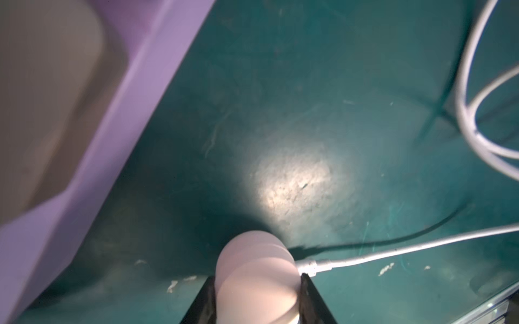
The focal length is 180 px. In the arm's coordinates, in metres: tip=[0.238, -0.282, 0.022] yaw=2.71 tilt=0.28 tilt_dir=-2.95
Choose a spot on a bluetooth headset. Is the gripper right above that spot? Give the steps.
Bluetooth headset: pixel (254, 269)
Going straight down, the gripper lands at: (256, 279)
Error right in the image ≈ -0.003 m
Error up in the image ≈ 0.019 m
Image right, in the arm's axes = (cos(yaw), sin(yaw)) = (cos(2.71), sin(2.71)) = (-0.908, 0.418)
Image up, in the arm's axes = (-sin(yaw), cos(yaw)) = (-0.418, -0.908)
Move = error right * image right + error up * image up = -0.003 * (-0.908, 0.418) + 0.019 * (-0.418, -0.908) = (-0.005, -0.019) m
Target = tip + move = (0.238, -0.282) + (-0.005, -0.019) = (0.233, -0.301) m
Length of the move = sqrt((-0.005)^2 + (-0.019)^2) = 0.01965 m
Lined up (within 0.02 m)? 0.01965 < 0.02, so yes
